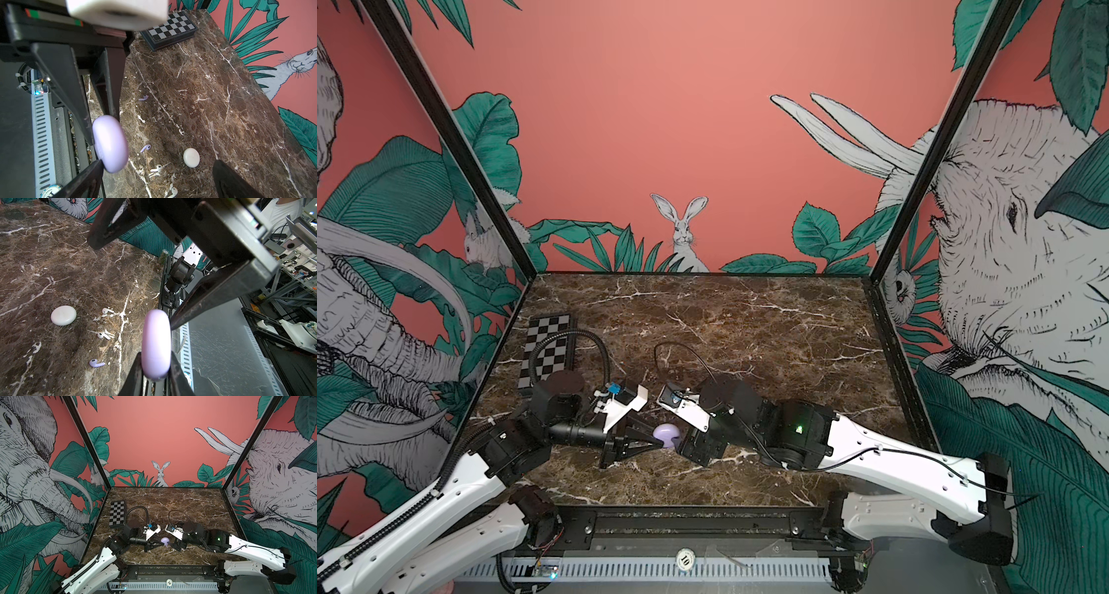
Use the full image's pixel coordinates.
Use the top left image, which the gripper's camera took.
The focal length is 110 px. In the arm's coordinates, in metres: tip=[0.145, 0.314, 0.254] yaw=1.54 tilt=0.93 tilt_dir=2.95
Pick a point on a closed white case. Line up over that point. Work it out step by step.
Closed white case: pixel (191, 157)
Where the gripper would land: (139, 160)
Gap right in the image ≈ 0.150 m
Gap up in the image ≈ 0.009 m
Image right, in the arm's axes = (cos(yaw), sin(yaw)) = (cos(1.54), sin(1.54)) = (0.031, 1.000)
Image up, in the arm's axes = (-sin(yaw), cos(yaw)) = (-1.000, 0.031)
Move = gap right * image right + gap up * image up = 0.150 * (0.031, 1.000) + 0.009 * (-1.000, 0.031) = (-0.004, 0.150) m
Goal = tip + move = (0.145, 0.314) + (-0.004, 0.150) = (0.141, 0.464) m
Distance to move = sqrt((-0.004)^2 + 0.150^2) = 0.150 m
Lined up already (within 0.02 m)? 0.150 >= 0.02, so no
